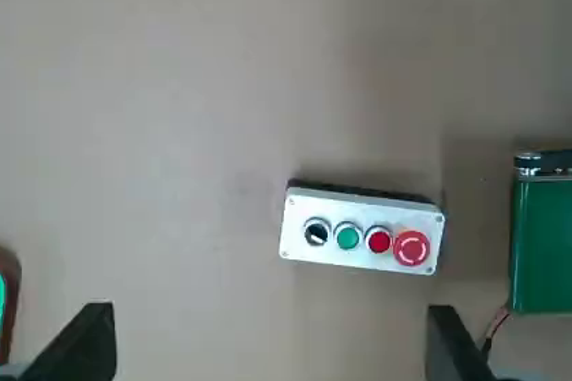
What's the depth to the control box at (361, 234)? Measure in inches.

21.9 inches

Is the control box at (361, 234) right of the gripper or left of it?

right

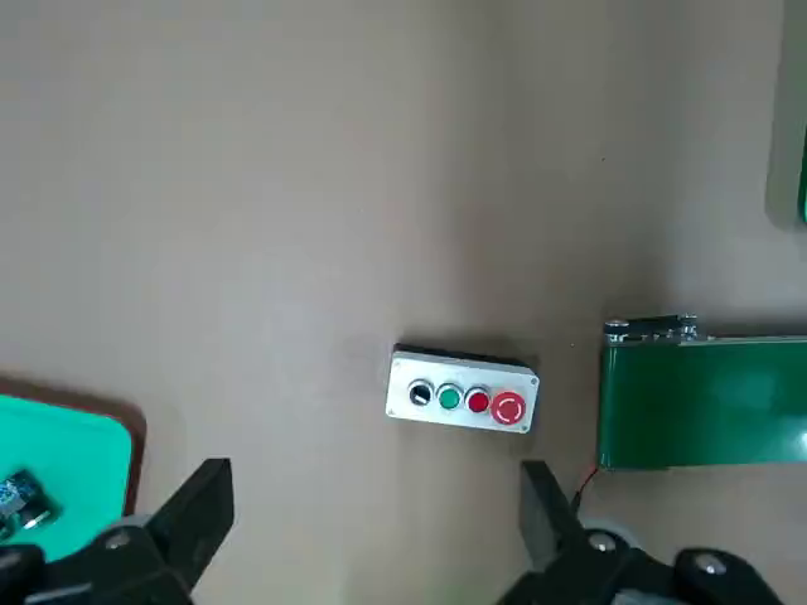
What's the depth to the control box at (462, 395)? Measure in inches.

21.8 inches

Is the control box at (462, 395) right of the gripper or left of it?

right

